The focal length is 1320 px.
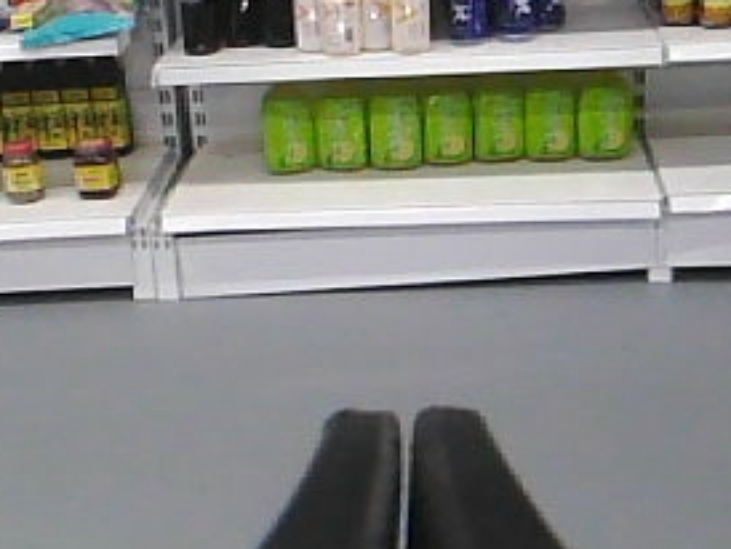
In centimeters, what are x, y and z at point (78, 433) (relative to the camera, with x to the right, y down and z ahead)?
(-42.4, 23.4, 199.6)

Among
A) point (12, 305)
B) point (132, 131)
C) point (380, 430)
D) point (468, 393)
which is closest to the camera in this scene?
point (380, 430)

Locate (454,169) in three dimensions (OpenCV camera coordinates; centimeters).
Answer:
(16.6, -19.6, 245.4)

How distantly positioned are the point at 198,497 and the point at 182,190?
797 mm

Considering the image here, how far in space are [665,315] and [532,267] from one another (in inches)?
10.08

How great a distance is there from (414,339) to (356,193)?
1.113ft

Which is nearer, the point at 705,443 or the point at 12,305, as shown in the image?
the point at 705,443

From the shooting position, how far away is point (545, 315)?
2.233 meters

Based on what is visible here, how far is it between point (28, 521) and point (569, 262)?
1.021 m

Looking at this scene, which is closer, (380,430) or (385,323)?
(380,430)

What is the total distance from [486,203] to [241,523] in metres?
0.800

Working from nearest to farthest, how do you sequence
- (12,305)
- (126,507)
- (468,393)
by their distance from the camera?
1. (126,507)
2. (468,393)
3. (12,305)

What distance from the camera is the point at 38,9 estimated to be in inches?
95.63

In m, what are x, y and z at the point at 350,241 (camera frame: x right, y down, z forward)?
(-0.027, -0.058, 2.325)

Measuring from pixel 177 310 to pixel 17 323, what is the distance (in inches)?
10.95

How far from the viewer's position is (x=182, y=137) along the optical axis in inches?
105.05

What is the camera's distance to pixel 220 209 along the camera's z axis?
2369 mm

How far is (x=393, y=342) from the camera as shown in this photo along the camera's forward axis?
7.191 feet

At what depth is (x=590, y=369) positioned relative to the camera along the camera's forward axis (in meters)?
2.063

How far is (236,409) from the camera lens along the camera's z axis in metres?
2.029

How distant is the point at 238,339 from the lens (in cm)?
222.9

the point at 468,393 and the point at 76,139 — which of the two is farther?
the point at 76,139

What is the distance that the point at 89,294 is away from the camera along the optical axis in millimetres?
2434
